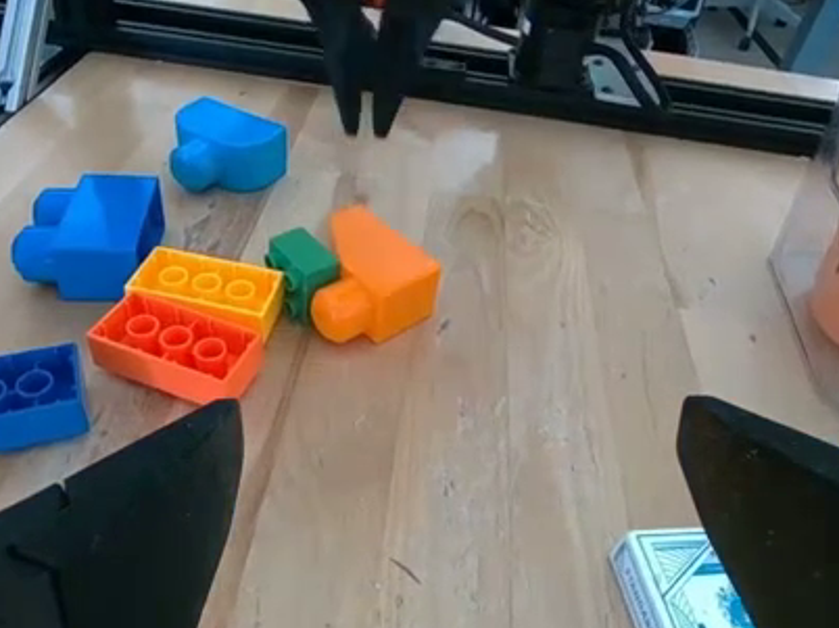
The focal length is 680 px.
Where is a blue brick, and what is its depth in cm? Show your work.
Location: (7, 395)
Edges: (0, 355), (16, 449)
Size in the image = √((16 − 0)² + (449 − 355)²) = 95 px
True size ≈ 3.8 cm
Depth = focal length × true size ÷ size in the image = 680 × 3.8 ÷ 95 = 27.2 cm
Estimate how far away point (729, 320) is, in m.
0.359
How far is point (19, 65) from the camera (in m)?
0.446
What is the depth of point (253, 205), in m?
0.391
